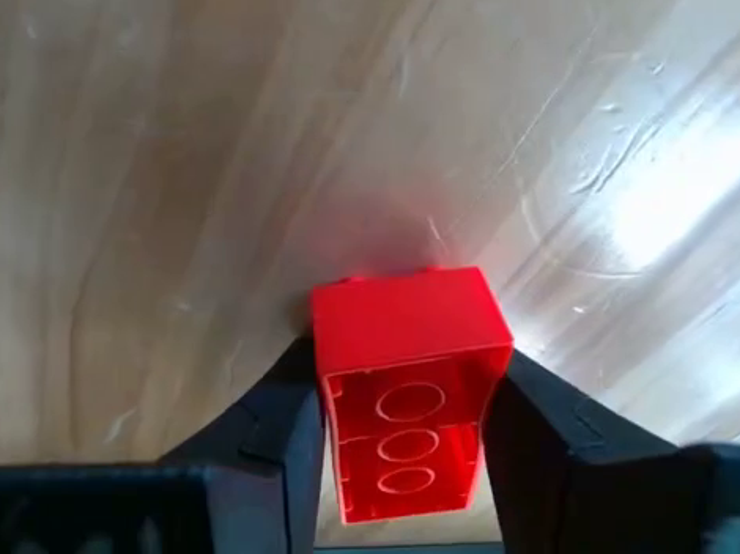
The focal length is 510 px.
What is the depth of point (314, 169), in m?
0.084
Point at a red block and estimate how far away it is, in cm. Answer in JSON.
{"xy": [405, 380], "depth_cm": 8.3}
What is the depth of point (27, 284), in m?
0.088
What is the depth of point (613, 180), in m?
0.100
